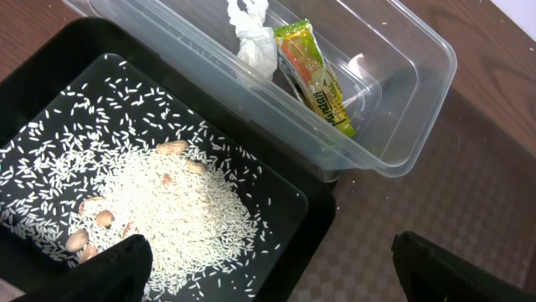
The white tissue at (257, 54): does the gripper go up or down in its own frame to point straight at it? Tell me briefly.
It's up in the gripper's frame.
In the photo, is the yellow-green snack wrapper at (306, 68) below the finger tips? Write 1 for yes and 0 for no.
0.
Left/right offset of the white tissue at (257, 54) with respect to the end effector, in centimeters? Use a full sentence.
The TCP must translate sideways to align with the white tissue at (257, 54), by 1.1 cm to the left.
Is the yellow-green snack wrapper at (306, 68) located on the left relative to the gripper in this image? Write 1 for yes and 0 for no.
0
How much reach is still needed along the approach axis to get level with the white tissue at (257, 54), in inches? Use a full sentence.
The fingertips would draw even with the white tissue at (257, 54) after a forward move of 7.7 in.
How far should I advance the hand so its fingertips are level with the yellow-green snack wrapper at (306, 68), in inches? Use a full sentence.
The gripper's remaining advance to be level with the yellow-green snack wrapper at (306, 68) is 8.5 in.
